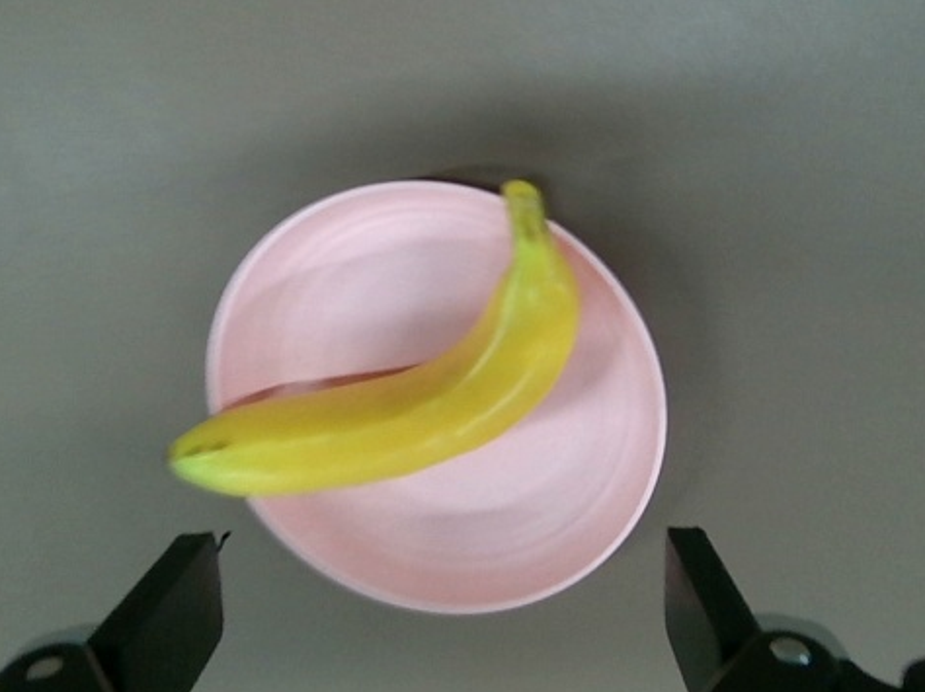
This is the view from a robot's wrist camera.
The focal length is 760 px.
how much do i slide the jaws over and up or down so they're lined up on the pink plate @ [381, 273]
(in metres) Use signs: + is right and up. (-0.036, 0.037)
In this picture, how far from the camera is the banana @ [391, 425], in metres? 0.295
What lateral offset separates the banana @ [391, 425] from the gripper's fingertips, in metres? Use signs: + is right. -0.027
